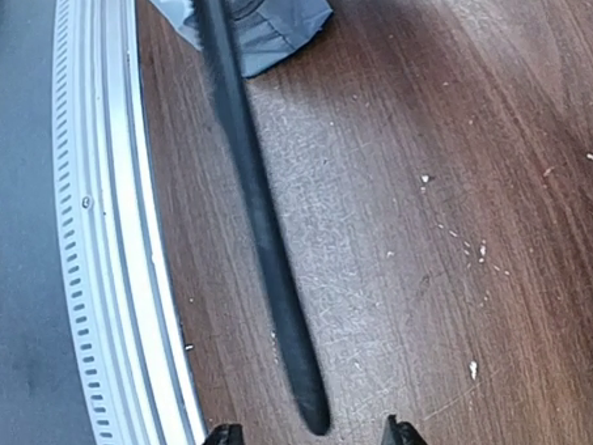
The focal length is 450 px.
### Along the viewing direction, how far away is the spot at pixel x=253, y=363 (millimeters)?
269 mm

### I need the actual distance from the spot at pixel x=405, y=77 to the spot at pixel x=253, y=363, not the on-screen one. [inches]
7.7 in

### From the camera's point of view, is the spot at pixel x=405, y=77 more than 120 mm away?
yes

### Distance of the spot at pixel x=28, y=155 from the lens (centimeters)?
41.4 cm

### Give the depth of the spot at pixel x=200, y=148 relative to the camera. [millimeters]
303 mm

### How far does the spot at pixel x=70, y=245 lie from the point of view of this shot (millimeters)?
361 mm

